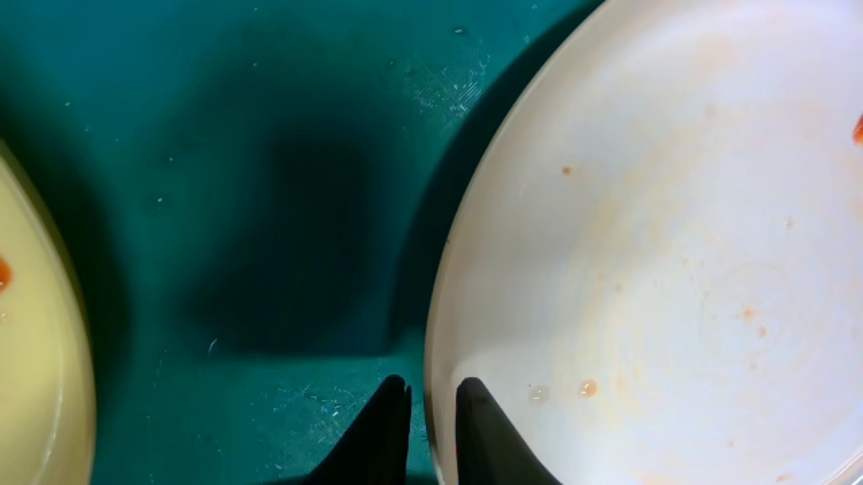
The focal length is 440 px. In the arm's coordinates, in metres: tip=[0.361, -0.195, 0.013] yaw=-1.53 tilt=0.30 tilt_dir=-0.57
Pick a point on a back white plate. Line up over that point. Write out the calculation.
Back white plate: at (674, 243)
Where the gripper would land: (419, 366)
Error right in the image ≈ 0.068 m
Error up in the image ≈ 0.029 m
Image right, in the arm's axes = (cos(yaw), sin(yaw)) = (cos(-1.53), sin(-1.53)) = (0.041, -0.999)
Image up, in the arm's axes = (-sin(yaw), cos(yaw)) = (0.999, 0.041)
Move = error right × image right + error up × image up = 0.068 × (0.041, -0.999) + 0.029 × (0.999, 0.041) = (0.032, -0.067) m
Goal = tip + move = (0.361, -0.195) + (0.032, -0.067) = (0.393, -0.262) m
Length of the move = √(0.032² + (-0.067)²) = 0.074 m
Lined up before the move (within 0.02 m)? 0.074 ≥ 0.02, so no
